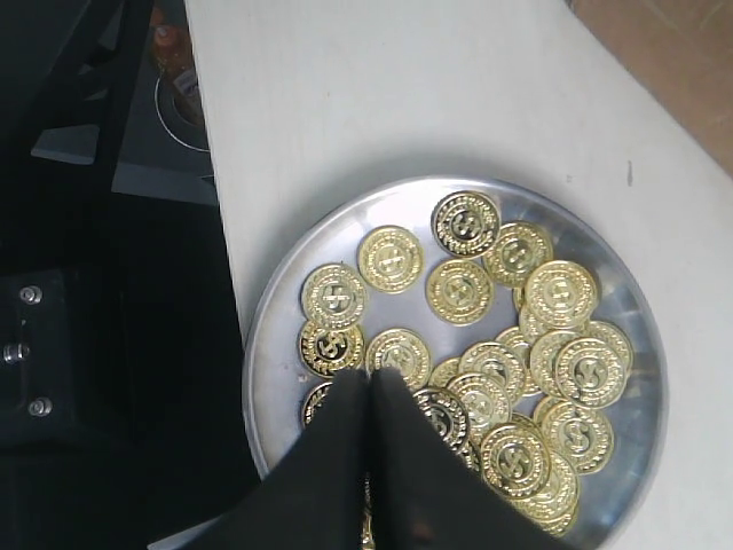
The point at (464, 395) lies at roughly 11 inches from the camera.
The silver plate at pixel (288, 288) lies at roughly 11 inches from the camera.
The point at (149, 172) lies at roughly 32 inches from the camera.
The point at (21, 37) lies at roughly 15 inches from the camera.
The point at (159, 36) lies at roughly 33 inches from the camera.
The point at (140, 511) lies at roughly 17 inches from the camera.
From the viewpoint of this photo, the point at (564, 158) is 12 inches away.
